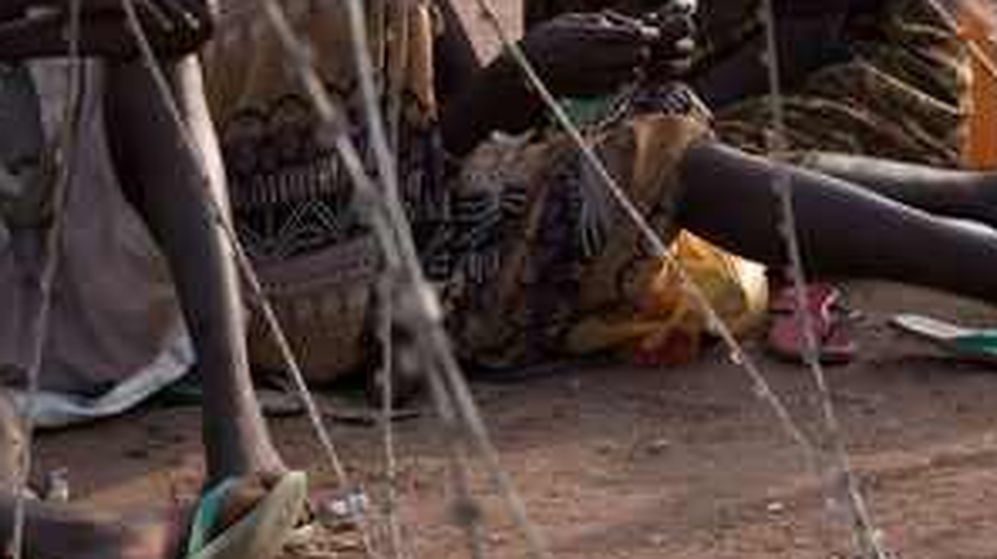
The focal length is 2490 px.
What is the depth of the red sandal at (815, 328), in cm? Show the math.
Edge pixels: (761, 339), (857, 339)
Actual size ~ 14.0 cm
Size in pixels = 857 - 761 = 96 px
Depth = focal length * actual size / size in pixels = 2490 * 14.0 / 96 = 363.1 cm
